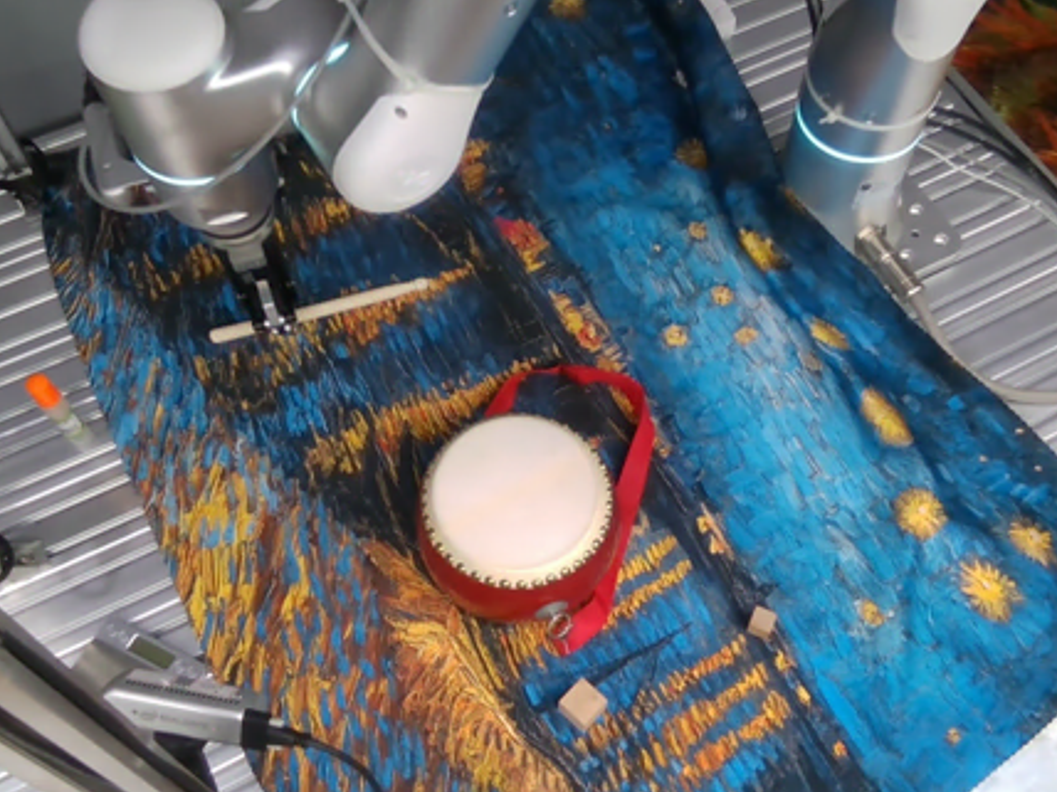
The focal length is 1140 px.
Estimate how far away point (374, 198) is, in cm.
79.7
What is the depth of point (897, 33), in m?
0.943
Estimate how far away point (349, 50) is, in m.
0.764
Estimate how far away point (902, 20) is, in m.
0.927
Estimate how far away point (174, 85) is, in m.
0.755
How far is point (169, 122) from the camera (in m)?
0.786
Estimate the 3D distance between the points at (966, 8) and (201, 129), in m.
0.614
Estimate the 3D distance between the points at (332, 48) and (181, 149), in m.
0.136
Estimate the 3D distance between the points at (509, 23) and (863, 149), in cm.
46.8
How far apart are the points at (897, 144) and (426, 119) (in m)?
0.513
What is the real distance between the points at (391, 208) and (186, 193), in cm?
17.4
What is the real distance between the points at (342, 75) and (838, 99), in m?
0.484
